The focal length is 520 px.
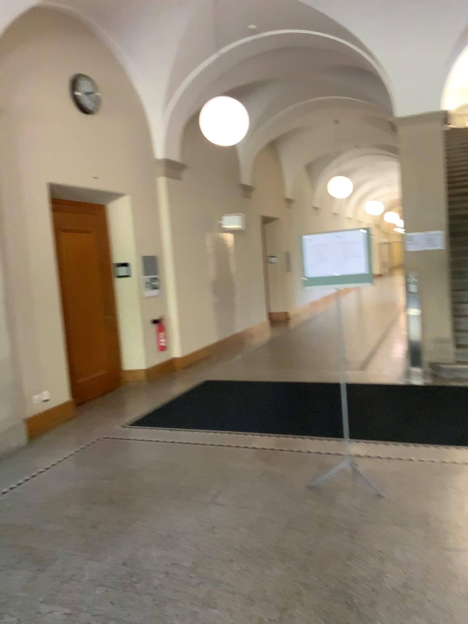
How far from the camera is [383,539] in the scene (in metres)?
2.96

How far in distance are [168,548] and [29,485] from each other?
62.6 inches

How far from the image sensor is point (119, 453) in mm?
4574

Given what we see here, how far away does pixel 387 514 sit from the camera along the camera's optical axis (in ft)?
10.6

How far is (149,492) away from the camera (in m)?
3.77

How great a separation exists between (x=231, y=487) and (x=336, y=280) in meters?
1.66

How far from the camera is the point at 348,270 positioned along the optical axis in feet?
11.9

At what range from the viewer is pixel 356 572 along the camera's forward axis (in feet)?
8.77

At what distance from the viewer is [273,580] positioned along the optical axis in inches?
105

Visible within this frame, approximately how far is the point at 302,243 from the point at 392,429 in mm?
2066

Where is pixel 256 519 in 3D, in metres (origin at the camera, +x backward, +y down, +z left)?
(-3.28, 1.35, -0.14)

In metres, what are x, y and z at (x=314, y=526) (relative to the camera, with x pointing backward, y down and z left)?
(-3.14, 1.33, -0.49)

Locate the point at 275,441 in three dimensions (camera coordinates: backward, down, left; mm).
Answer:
(-4617, 1203, -376)

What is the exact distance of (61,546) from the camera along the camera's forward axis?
3.13 meters

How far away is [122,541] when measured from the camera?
123 inches
